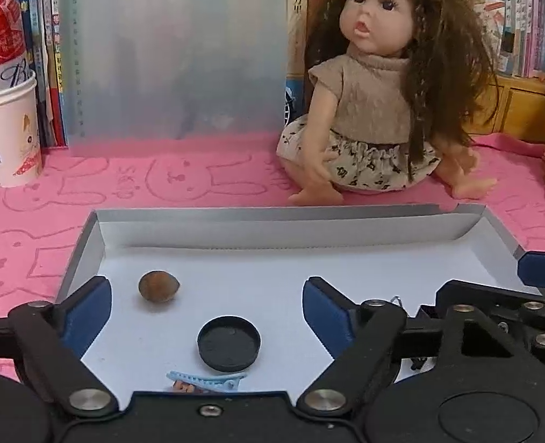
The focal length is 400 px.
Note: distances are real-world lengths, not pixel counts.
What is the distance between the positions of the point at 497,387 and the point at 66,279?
204 mm

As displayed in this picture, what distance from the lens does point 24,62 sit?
0.27m

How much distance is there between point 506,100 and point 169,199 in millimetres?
444

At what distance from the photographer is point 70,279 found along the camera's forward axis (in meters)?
0.20

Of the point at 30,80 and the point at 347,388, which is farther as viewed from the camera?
the point at 30,80

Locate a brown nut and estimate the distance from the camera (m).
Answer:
(158, 285), 0.225 m

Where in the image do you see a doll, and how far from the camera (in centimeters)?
(379,78), 32.5 centimeters

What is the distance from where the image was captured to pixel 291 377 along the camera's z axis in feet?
0.66

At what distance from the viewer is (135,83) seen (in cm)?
35.9

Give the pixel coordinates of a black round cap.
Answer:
(228,343)

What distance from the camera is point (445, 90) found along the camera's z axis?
31.0 cm

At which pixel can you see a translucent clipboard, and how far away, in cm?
(174,3), 33.6 cm

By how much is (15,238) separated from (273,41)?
0.30 metres

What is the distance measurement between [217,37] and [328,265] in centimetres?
24.3

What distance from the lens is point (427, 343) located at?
0.09 m

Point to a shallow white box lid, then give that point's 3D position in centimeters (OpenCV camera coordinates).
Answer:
[266, 221], at (-0.4, 0.0, 26.7)

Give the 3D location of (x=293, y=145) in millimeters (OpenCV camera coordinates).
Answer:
(18, -64, 339)

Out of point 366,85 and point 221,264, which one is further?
point 366,85

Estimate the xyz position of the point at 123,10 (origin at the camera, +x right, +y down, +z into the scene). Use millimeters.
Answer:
(-138, -203, 327)

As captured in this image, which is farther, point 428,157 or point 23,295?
point 428,157

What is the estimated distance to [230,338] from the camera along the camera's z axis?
0.21 m

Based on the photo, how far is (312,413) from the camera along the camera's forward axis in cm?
6.1

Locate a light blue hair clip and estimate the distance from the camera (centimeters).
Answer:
(207, 381), 17.9 centimeters
